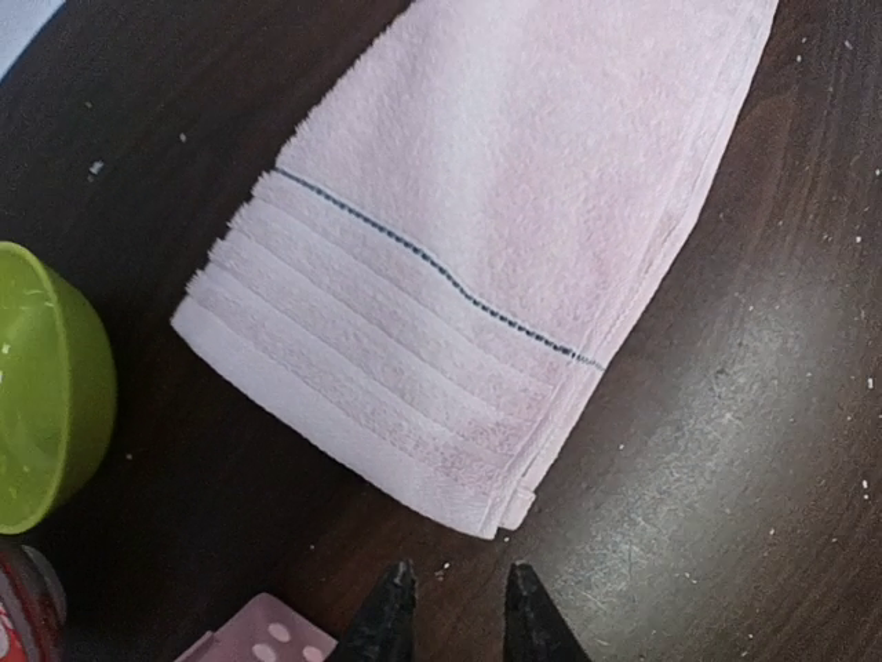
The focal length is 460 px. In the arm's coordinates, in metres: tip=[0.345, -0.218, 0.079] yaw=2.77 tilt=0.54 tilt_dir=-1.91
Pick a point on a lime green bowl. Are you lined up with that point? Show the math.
Lime green bowl: at (75, 396)
Spot straight below the gripper: (461, 515)
Offset right in the picture ≈ -0.126 m
Offset up in the picture ≈ 0.039 m
Picture right, in the arm's axes = (cos(yaw), sin(yaw)) = (cos(2.77), sin(2.77)) = (-0.932, 0.363)
Picture up, in the arm's axes = (-sin(yaw), cos(yaw)) = (-0.363, -0.932)
Move = offset right × picture right + offset up × picture up = -0.126 × (-0.932, 0.363) + 0.039 × (-0.363, -0.932) = (0.103, -0.082) m
New position = tip + move = (0.345, -0.218) + (0.103, -0.082) = (0.448, -0.300) m
Distance to move = √(0.103² + (-0.082)²) = 0.132 m
Lined up (within 0.02 m)? 0.132 ≥ 0.02, so no
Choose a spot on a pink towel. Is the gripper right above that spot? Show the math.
Pink towel: at (423, 290)
Spot straight below the gripper: (461, 515)
Offset right in the picture ≈ -0.013 m
Offset up in the picture ≈ 0.081 m
Picture right, in the arm's axes = (cos(yaw), sin(yaw)) = (cos(2.77), sin(2.77)) = (-0.932, 0.363)
Picture up, in the arm's axes = (-sin(yaw), cos(yaw)) = (-0.363, -0.932)
Move = offset right × picture right + offset up × picture up = -0.013 × (-0.932, 0.363) + 0.081 × (-0.363, -0.932) = (-0.017, -0.080) m
New position = tip + move = (0.345, -0.218) + (-0.017, -0.080) = (0.328, -0.298) m
Distance to move = √((-0.017)² + (-0.080)²) = 0.082 m
Lined up (within 0.02 m)? 0.082 ≥ 0.02, so no
